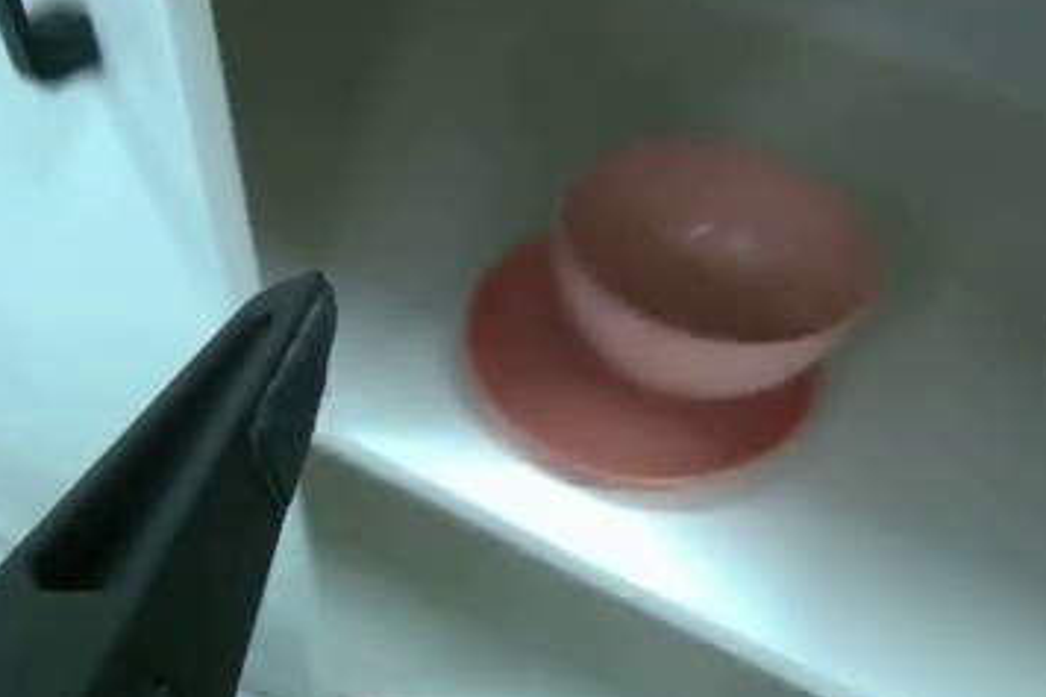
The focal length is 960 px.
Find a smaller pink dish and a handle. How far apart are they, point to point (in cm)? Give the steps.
Smaller pink dish: pixel (615, 433), depth ≈ 39.4 cm
Handle: pixel (51, 45), depth ≈ 27.6 cm
Difference across the image ≈ 20.5 cm
Depth difference = 39.4 − 27.6 = 11.8 cm
Straight-line distance = √(difference across the image² + depth difference²) = √(20.5² + 11.8²) = 23.7 cm
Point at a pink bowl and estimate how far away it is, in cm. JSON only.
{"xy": [712, 254], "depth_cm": 45.4}
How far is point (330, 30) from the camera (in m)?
0.578
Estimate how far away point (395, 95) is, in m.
0.546
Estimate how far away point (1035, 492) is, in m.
0.402
